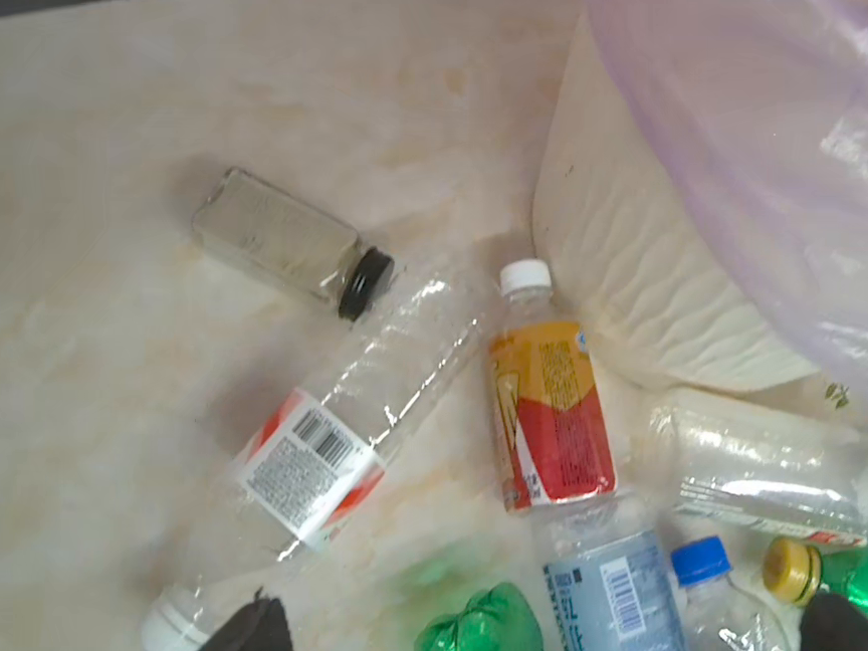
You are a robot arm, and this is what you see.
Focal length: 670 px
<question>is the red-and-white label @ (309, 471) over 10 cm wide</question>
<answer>No.</answer>
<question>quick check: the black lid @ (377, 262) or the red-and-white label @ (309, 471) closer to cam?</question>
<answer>red-and-white label</answer>
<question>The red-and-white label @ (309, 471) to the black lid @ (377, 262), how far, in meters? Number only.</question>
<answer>0.117</answer>
